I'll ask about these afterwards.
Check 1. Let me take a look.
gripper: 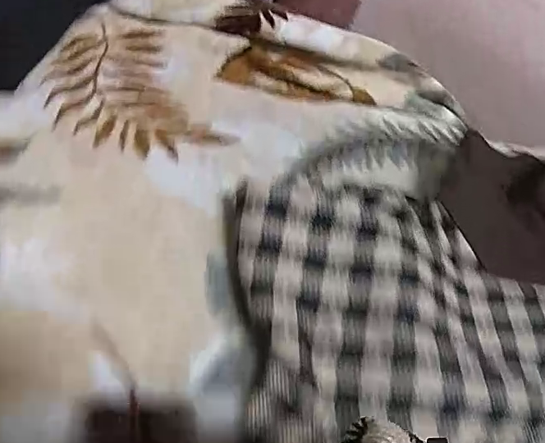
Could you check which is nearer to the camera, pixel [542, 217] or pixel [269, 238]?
pixel [269, 238]
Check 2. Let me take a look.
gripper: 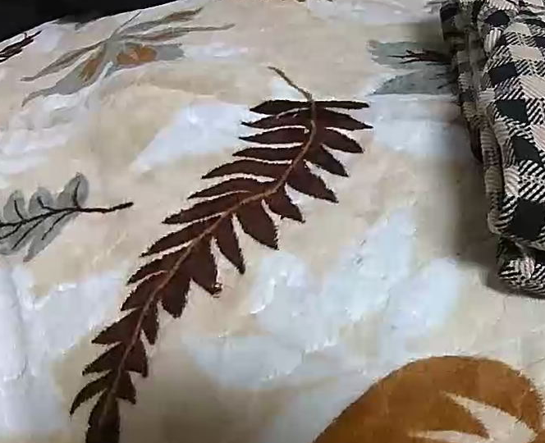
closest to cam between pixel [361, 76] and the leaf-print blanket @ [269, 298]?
the leaf-print blanket @ [269, 298]
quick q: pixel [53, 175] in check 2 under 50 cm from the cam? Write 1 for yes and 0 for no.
1
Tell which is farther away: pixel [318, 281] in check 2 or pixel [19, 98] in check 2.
pixel [19, 98] in check 2
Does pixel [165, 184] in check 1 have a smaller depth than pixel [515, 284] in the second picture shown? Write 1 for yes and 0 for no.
0
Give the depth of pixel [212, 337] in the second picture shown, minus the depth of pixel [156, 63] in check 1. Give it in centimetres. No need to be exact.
-23 cm
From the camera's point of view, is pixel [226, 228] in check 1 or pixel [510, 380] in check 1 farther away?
pixel [226, 228] in check 1
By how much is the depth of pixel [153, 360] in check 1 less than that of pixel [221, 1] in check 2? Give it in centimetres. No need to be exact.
16 cm
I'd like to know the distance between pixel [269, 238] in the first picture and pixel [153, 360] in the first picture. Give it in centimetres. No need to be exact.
about 10 cm
